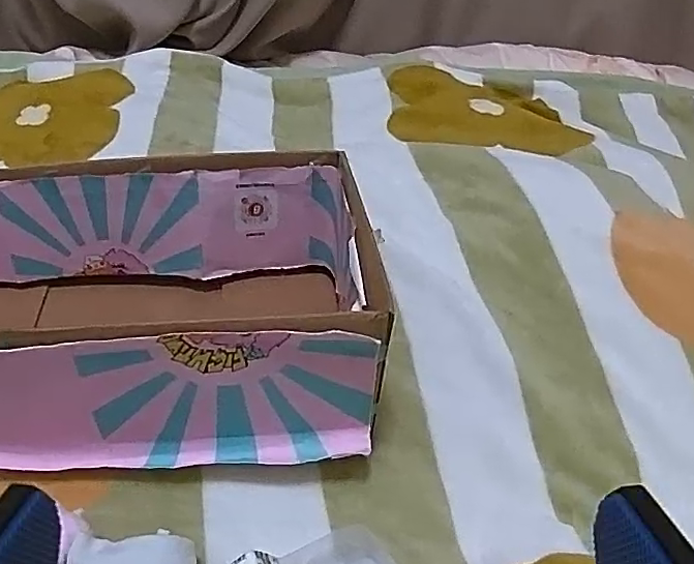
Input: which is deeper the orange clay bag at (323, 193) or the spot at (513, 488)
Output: Orange clay bag not visible.
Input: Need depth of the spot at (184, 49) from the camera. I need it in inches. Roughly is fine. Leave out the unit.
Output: 35
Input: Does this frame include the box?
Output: Yes.
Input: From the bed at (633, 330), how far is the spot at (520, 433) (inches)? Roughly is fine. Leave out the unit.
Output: 5
